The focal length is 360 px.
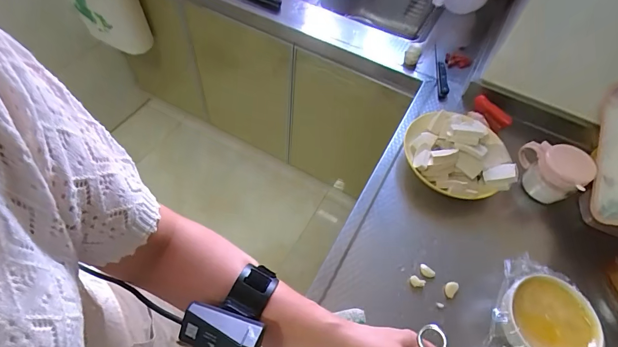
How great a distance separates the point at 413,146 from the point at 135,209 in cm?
53.8

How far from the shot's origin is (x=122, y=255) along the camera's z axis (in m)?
0.303

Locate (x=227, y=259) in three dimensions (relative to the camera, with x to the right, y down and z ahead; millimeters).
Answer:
(-79, 83, 345)

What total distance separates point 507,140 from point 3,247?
3.013 ft

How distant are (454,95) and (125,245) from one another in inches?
29.07

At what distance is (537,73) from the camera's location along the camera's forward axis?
2.486 ft

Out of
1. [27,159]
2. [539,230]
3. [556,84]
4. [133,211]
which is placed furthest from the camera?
[556,84]

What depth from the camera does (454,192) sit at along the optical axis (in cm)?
63.0

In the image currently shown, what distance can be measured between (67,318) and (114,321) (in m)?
0.157

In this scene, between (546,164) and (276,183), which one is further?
(276,183)

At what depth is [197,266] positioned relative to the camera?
1.102 ft

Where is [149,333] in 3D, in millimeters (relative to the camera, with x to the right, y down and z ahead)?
(-193, 194, 433)

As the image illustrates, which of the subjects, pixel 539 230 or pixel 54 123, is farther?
pixel 539 230

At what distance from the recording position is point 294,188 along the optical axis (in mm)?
1579

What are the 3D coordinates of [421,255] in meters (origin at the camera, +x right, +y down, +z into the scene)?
(0.192, 0.139, 0.608)

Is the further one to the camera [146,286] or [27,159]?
[146,286]

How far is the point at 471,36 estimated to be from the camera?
0.926 m

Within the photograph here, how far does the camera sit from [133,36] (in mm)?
1182

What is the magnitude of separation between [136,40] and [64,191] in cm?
112.6

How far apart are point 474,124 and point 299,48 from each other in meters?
0.518

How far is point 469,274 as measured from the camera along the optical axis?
0.602 metres

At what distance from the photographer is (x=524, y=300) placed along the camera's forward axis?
502 millimetres

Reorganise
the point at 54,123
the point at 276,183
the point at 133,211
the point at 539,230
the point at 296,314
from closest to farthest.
the point at 54,123, the point at 133,211, the point at 296,314, the point at 539,230, the point at 276,183
